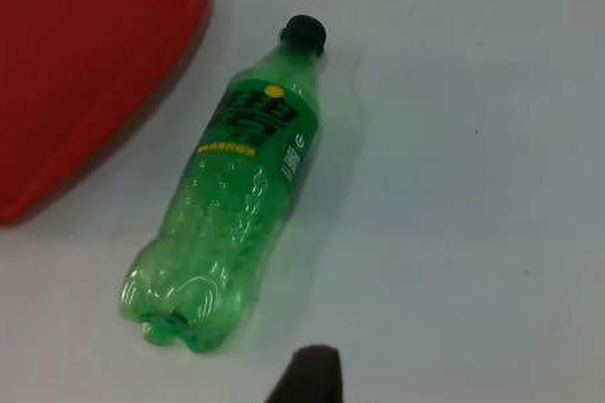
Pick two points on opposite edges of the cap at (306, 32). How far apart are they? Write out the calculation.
True size ≈ 2.8 cm
Opposite edges: (287, 24), (325, 40)
Apparent size = √((325 - 287)² + (40 - 24)²) = 41 px
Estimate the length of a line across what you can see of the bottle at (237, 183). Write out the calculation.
True size ≈ 6.0 cm
Opposite edges: (190, 158), (286, 209)
Apparent size = √((286 - 190)² + (209 - 158)²) = 109 px
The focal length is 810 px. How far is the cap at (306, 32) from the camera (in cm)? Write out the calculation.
Depth = focal length · true size / apparent size = 810 · 2.8 / 41 = 55.3 cm
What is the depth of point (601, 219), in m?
0.479
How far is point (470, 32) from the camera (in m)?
0.596
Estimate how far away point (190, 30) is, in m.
0.581
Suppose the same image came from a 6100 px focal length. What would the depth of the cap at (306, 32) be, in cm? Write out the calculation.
Depth = focal length · true size / apparent size = 6100 · 2.8 / 41 = 416.6 cm
